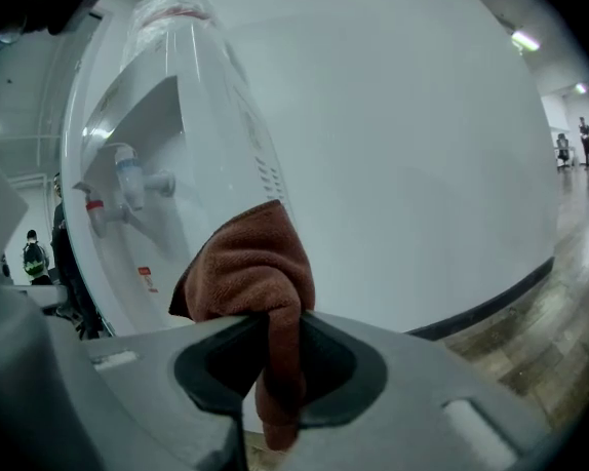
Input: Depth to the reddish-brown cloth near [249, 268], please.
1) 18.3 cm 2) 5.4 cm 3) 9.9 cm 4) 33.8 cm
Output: 3
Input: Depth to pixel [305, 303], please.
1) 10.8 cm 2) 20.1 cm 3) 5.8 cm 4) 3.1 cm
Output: 1
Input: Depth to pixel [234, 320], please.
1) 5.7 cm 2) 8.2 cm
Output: 2
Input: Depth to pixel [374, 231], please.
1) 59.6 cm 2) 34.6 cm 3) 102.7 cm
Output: 2
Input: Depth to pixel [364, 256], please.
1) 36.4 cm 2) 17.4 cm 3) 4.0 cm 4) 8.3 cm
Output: 1
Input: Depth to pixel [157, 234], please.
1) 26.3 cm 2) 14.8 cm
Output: 2
